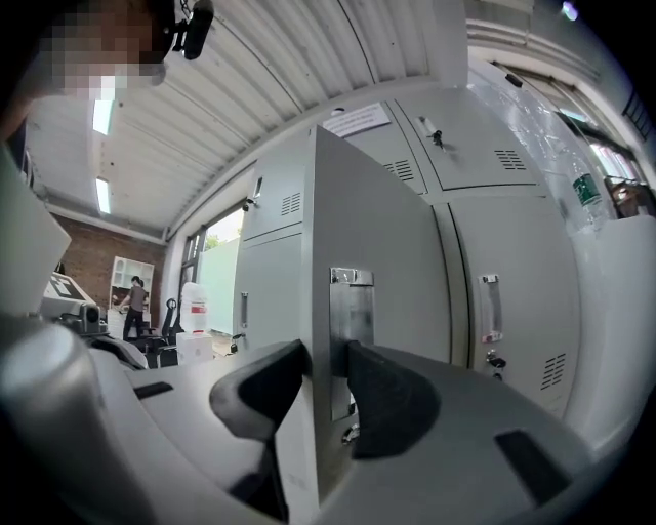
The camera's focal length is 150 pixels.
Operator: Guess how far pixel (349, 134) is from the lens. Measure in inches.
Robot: 15.2 in.
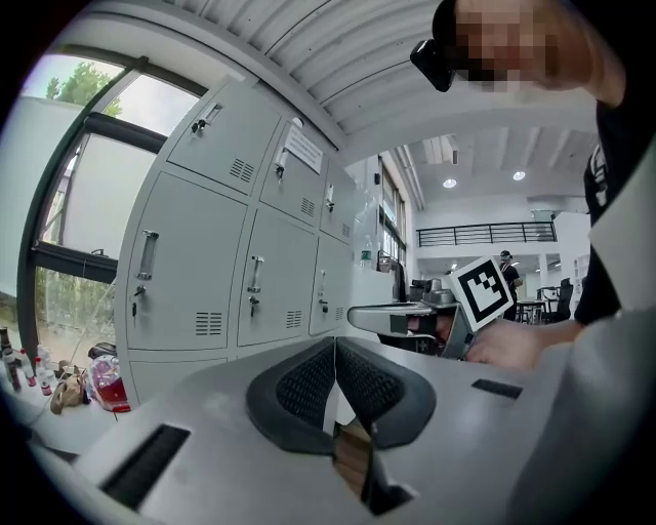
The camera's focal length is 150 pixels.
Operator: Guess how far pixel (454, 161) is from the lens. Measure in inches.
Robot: 146.2 in.
